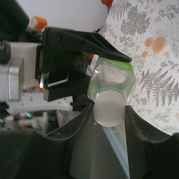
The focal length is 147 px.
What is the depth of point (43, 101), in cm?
47.7
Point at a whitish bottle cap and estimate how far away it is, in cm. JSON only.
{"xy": [108, 106], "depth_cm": 13.6}
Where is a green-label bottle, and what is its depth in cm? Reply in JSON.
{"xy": [115, 76], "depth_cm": 17.4}
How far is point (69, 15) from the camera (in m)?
0.660
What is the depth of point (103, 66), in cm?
18.0
